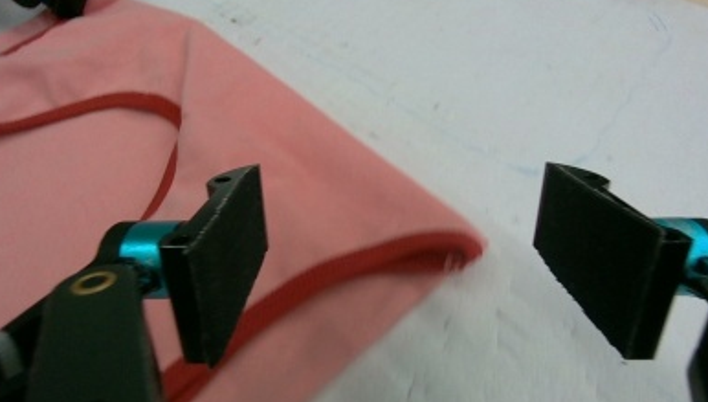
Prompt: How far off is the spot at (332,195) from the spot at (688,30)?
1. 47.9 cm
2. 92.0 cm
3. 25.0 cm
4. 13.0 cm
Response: 3. 25.0 cm

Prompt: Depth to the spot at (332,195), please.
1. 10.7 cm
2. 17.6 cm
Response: 2. 17.6 cm

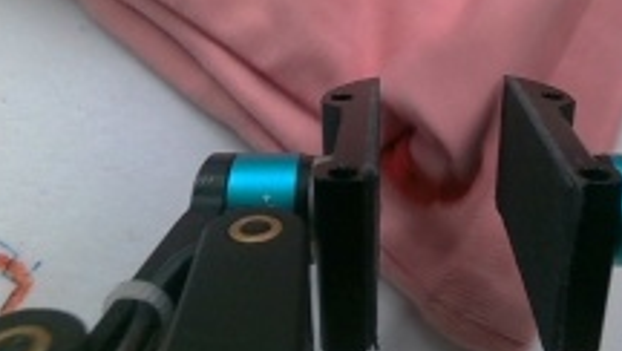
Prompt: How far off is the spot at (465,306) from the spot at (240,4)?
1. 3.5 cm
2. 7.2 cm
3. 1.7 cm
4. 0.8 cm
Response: 2. 7.2 cm

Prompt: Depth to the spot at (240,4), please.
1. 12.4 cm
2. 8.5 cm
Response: 1. 12.4 cm

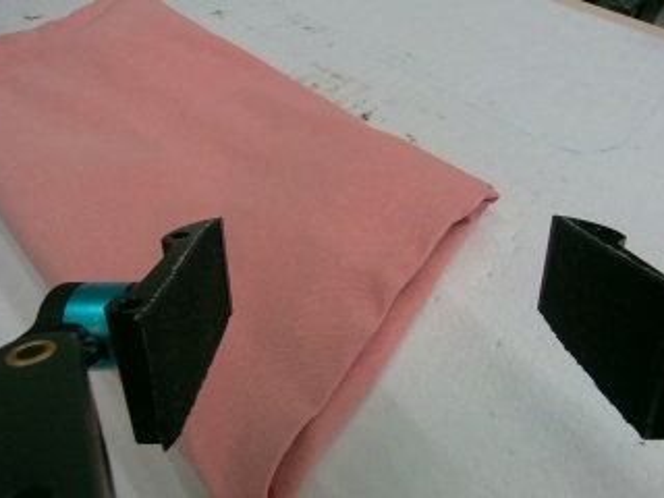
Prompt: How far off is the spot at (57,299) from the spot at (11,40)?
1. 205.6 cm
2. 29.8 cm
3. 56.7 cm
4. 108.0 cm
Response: 2. 29.8 cm

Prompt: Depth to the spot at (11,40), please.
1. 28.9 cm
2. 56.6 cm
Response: 1. 28.9 cm

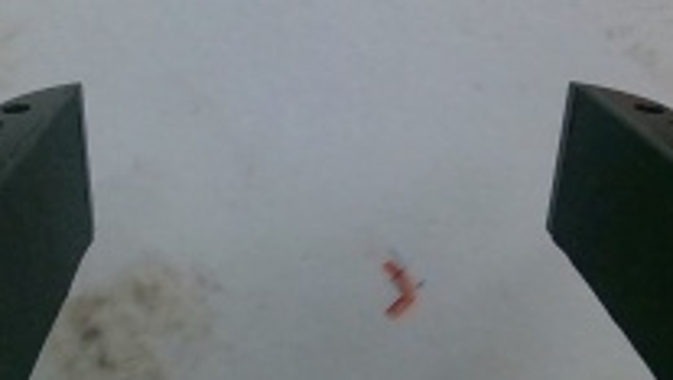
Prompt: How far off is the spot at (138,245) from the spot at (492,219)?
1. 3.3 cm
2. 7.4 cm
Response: 2. 7.4 cm

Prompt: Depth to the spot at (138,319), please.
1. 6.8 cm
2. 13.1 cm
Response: 2. 13.1 cm

